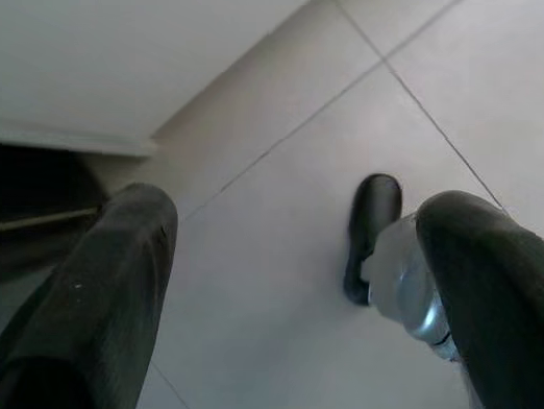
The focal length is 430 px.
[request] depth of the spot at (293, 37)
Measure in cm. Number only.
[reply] 60.4
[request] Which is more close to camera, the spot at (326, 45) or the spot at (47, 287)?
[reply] spot at (47, 287)
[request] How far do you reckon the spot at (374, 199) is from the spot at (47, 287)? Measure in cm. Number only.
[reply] 55.5
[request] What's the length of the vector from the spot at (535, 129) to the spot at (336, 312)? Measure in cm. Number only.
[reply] 37.9
